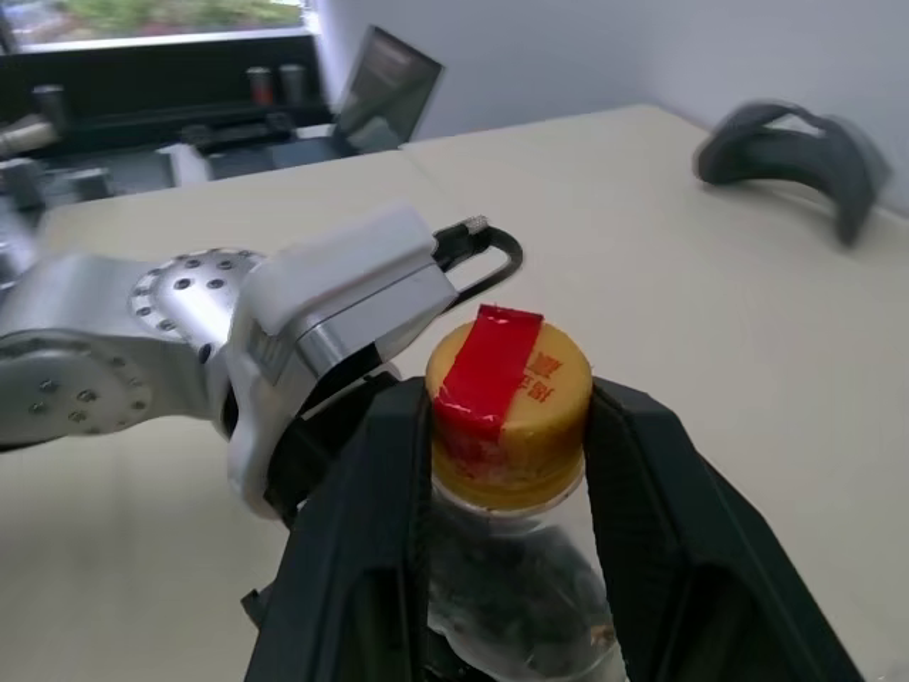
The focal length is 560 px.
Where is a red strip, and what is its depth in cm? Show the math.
Position in the image: (480, 384)
Edge pixels: (456, 356), (520, 383)
Apparent size = √((520 − 456)² + (383 − 356)²) = 69 px
Actual size ≈ 1.2 cm
Distance from the camera = focal length × actual size / apparent size = 560 × 1.2 / 69 = 9.7 cm
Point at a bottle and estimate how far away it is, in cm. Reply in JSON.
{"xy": [526, 490], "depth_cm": 9.3}
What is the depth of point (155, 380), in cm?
20.3
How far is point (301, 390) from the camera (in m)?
0.13
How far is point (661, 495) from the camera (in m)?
0.07
